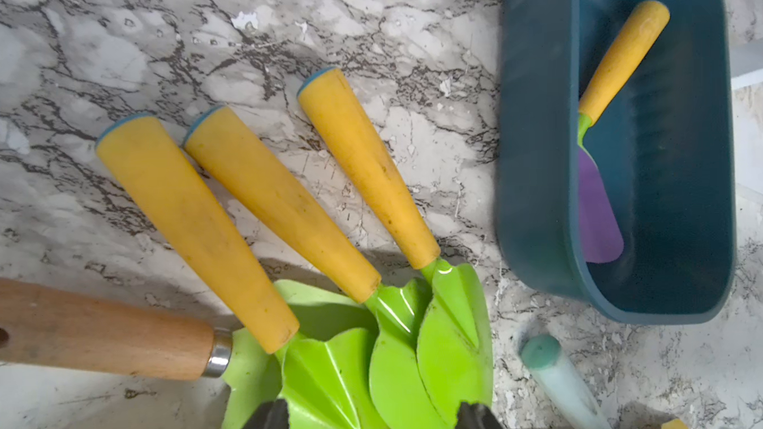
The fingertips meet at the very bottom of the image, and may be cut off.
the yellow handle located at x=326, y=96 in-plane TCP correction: Left 2.0 cm, then up 5.1 cm
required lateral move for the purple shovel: Right
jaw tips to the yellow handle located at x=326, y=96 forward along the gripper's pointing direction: 11.6 cm
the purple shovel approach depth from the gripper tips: 16.5 cm
